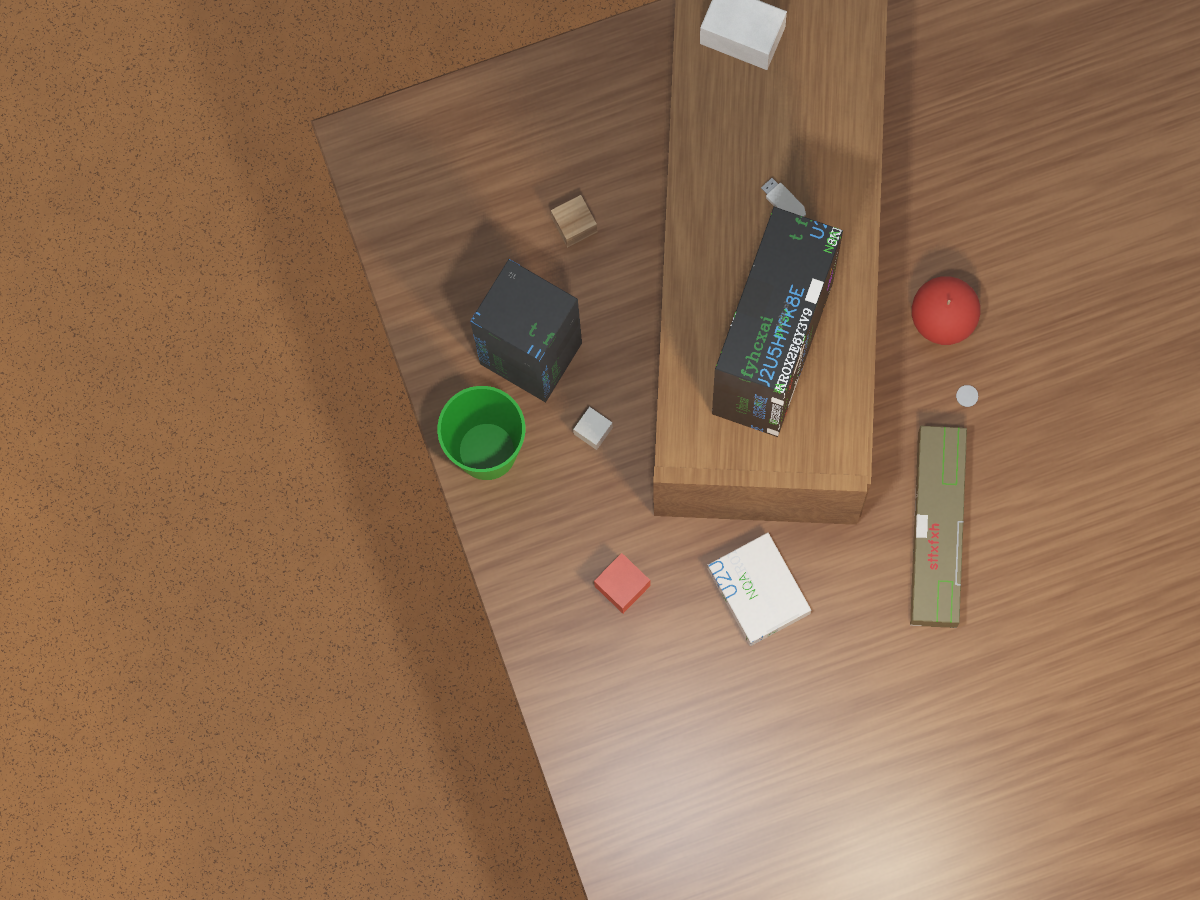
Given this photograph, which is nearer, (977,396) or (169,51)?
(977,396)

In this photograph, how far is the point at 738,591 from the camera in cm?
360.3

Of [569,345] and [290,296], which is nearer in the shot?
[569,345]

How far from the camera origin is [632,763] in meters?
3.603

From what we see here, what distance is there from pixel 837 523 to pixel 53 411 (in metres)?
1.278

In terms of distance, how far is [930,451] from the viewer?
361.7 cm

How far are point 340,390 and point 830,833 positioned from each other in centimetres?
118.4

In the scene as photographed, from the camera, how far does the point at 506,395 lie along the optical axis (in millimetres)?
3555

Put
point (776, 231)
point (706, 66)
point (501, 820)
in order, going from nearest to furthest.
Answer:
point (776, 231) → point (706, 66) → point (501, 820)

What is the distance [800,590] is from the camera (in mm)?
3603

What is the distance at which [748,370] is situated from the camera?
10.736 ft

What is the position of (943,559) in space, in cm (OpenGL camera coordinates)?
(32.8, -10.4, -359.8)

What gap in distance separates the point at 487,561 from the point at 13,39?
132.1 cm

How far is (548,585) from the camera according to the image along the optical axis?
3.636 meters

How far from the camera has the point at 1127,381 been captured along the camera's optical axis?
12.018ft

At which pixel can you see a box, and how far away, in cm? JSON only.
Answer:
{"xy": [775, 321], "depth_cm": 328.0}

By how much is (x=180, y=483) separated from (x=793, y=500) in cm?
121.9

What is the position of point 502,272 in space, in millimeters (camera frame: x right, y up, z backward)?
(-90, 164, -3491)
